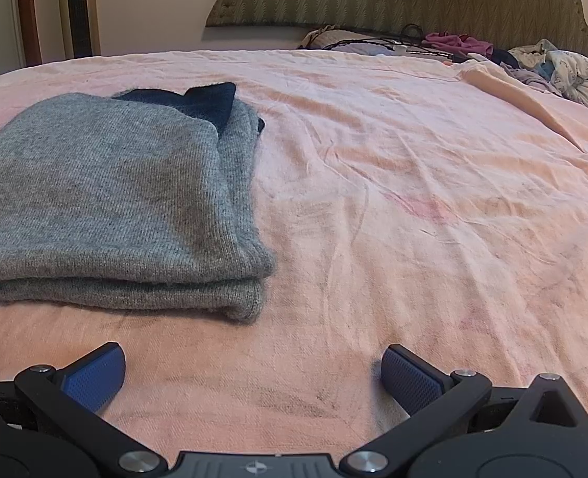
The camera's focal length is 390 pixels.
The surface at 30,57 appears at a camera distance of 47.8in.
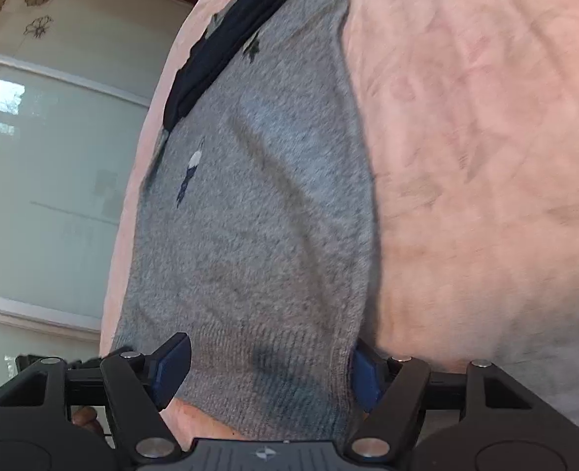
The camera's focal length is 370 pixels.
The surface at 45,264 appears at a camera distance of 32.6in.
